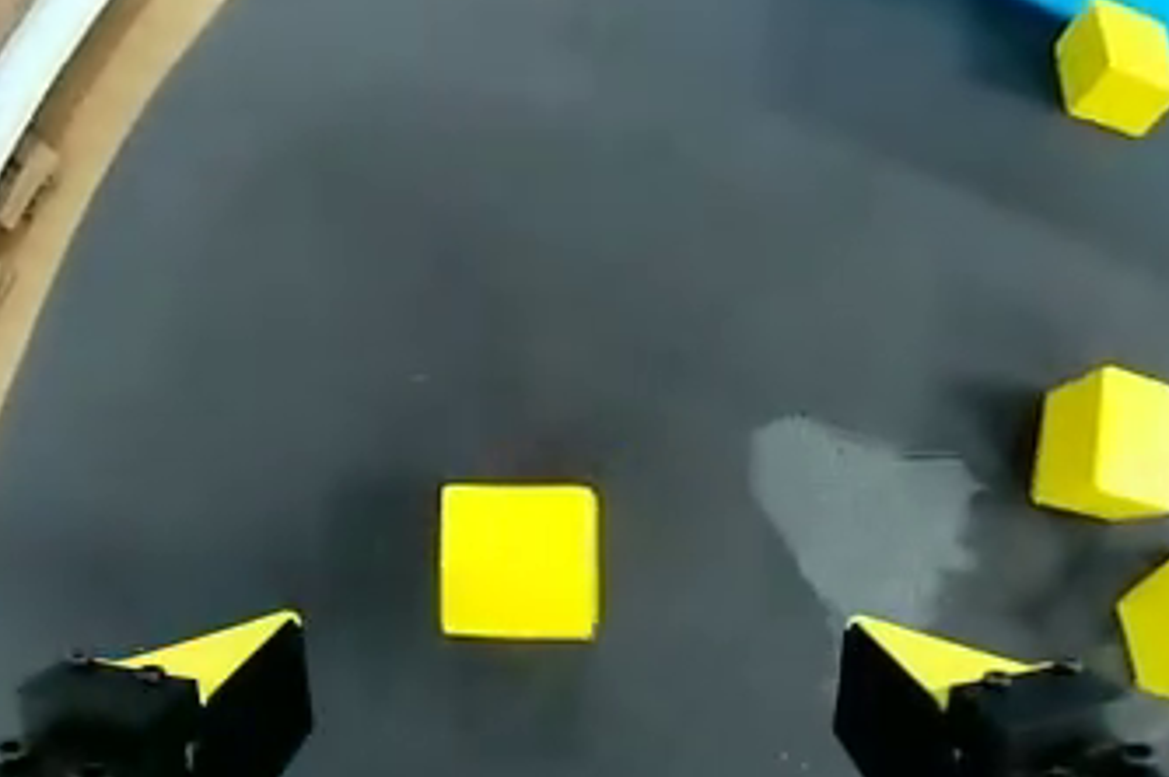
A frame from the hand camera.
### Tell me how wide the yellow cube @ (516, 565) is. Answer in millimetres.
32

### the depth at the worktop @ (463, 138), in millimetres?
203

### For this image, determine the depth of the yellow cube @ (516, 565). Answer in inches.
5.6

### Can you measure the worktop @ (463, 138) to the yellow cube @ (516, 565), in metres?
0.122

